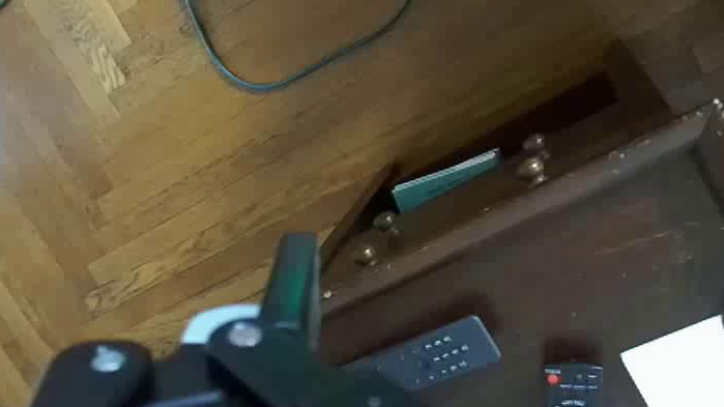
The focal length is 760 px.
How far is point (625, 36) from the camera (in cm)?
117.8
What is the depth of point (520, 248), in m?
0.63
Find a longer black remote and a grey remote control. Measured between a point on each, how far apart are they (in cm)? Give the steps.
Longer black remote: pixel (571, 380), depth ≈ 62.8 cm
Grey remote control: pixel (451, 351), depth ≈ 64.6 cm
Gap across the image ≈ 9.9 cm
Depth gap = 64.6 − 62.8 = 1.8 cm
Straight-line distance = √(gap across the image² + depth gap²) = √(9.9² + 1.8²) = 10.1 cm
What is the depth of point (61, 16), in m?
1.44
